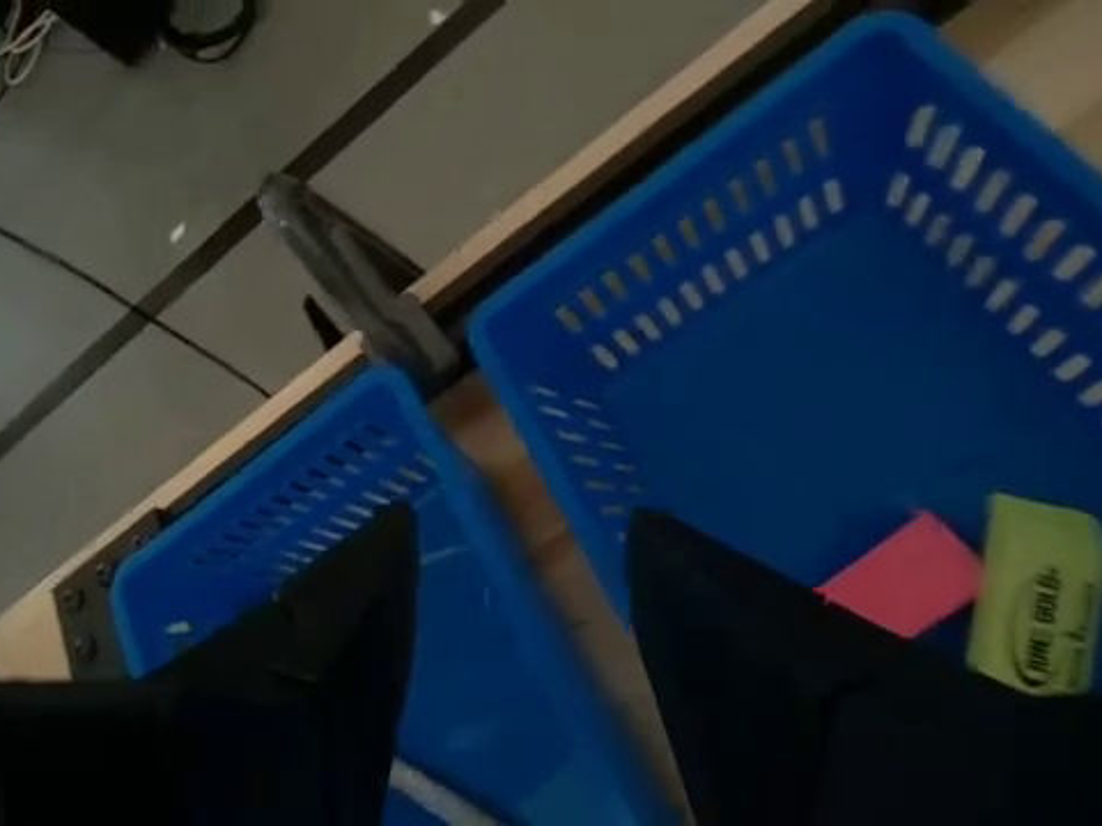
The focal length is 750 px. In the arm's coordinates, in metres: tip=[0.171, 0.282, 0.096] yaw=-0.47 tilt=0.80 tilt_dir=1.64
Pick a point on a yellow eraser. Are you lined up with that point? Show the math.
Yellow eraser: pixel (1048, 560)
Spot straight below the gripper: (690, 598)
Offset right in the image ~ 0.076 m
Offset up in the image ~ 0.004 m
Image right, in the arm's axes = (cos(yaw), sin(yaw)) = (cos(-0.47), sin(-0.47)) = (0.892, -0.453)
Image up, in the arm's axes = (-sin(yaw), cos(yaw)) = (0.453, 0.892)
Move = offset right * image right + offset up * image up = 0.076 * (0.892, -0.453) + 0.004 * (0.453, 0.892) = (0.070, -0.031) m
Target = tip + move = (0.171, 0.282) + (0.070, -0.031) = (0.241, 0.251) m
Length of the move = sqrt(0.070**2 + (-0.031)**2) = 0.077 m
Lined up (within 0.02 m)? 0.077 >= 0.02, so no
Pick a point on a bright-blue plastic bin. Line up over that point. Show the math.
Bright-blue plastic bin: pixel (855, 333)
Spot straight below the gripper: (690, 598)
Offset right in the image ~ 0.048 m
Offset up in the image ~ 0.064 m
Image right, in the arm's axes = (cos(yaw), sin(yaw)) = (cos(-0.47), sin(-0.47)) = (0.892, -0.453)
Image up, in the arm's axes = (-sin(yaw), cos(yaw)) = (0.453, 0.892)
Move = offset right * image right + offset up * image up = 0.048 * (0.892, -0.453) + 0.064 * (0.453, 0.892) = (0.072, 0.035) m
Target = tip + move = (0.171, 0.282) + (0.072, 0.035) = (0.243, 0.317) m
Length of the move = sqrt(0.072**2 + 0.035**2) = 0.080 m
Lined up before the move (within 0.02 m)? 0.080 >= 0.02, so no
